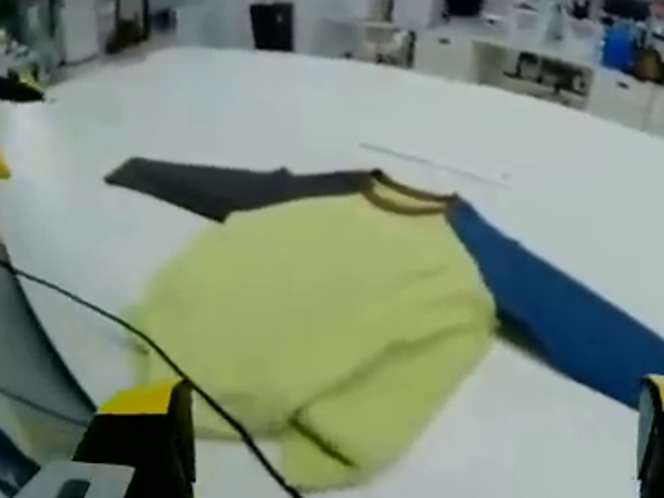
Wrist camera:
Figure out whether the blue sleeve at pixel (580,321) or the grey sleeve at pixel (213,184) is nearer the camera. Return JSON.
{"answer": "blue sleeve"}
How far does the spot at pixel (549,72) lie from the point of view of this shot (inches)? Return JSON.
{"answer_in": 144.8}
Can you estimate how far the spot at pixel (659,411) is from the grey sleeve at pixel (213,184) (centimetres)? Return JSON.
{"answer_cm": 58.6}
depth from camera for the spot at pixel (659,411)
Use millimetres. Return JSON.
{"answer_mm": 66}
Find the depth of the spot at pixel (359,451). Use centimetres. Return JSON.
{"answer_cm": 25.3}
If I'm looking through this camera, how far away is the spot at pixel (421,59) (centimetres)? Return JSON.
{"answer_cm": 231.8}
